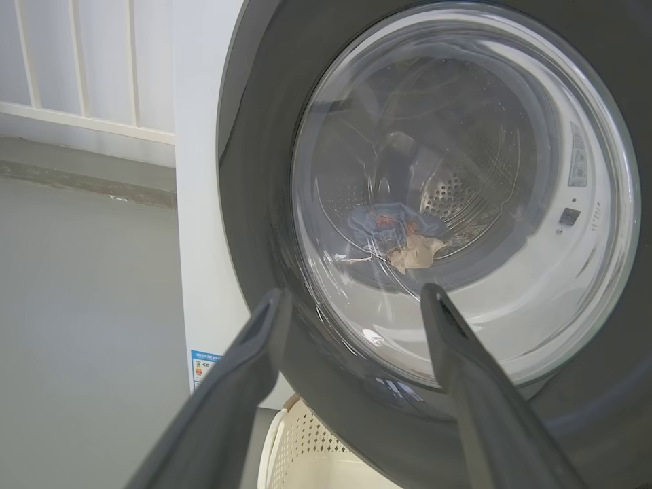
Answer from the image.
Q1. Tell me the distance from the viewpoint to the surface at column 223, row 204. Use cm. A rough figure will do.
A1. That's 38 cm.

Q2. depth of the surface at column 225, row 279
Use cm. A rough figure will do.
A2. 46 cm from the camera.

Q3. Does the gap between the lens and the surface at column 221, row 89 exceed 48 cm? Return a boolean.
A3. False

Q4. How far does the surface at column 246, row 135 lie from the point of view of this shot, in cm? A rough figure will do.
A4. About 33 cm.

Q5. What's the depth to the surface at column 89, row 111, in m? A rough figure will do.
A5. Maybe 1.10 m.

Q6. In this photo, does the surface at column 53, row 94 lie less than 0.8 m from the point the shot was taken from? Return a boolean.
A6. False

